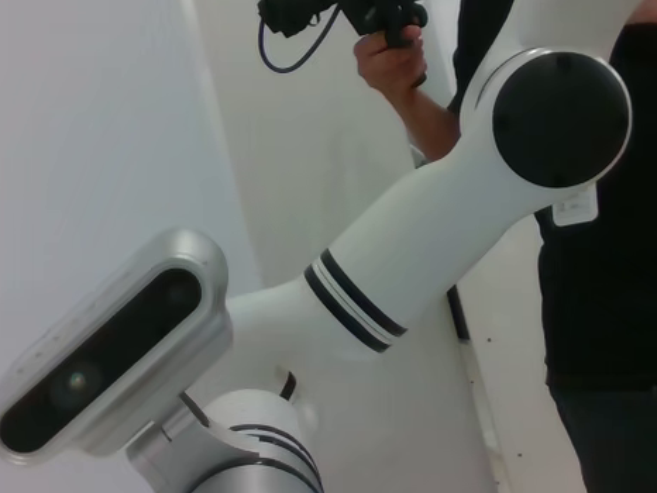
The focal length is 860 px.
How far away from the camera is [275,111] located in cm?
166.4

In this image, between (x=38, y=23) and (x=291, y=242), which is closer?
(x=38, y=23)

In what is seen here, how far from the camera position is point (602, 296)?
1040 millimetres

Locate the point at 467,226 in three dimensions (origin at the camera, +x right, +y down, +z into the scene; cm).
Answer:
(8.8, -1.3, 54.5)

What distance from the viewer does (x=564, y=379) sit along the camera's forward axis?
110.2 cm

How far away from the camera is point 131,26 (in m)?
0.752

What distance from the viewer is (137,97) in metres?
0.754

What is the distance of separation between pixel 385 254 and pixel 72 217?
324 millimetres

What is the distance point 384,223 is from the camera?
562mm

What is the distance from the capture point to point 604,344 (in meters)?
1.047

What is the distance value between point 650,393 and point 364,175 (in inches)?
31.59

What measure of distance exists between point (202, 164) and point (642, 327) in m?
0.561

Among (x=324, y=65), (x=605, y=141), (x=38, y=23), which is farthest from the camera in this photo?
(x=324, y=65)

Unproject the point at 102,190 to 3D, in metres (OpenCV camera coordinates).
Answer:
(-0.199, -0.049, 0.752)

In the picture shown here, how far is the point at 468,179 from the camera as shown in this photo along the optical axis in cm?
53.6

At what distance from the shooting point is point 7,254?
2.438 ft

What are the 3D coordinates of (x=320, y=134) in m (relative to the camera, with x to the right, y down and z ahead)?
(-0.015, -0.220, 1.673)

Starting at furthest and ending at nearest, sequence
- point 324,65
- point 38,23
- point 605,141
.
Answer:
1. point 324,65
2. point 38,23
3. point 605,141

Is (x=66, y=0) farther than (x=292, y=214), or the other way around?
(x=292, y=214)

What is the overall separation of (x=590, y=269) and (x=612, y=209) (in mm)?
79

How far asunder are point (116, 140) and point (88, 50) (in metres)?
0.082

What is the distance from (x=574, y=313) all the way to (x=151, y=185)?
22.62 inches
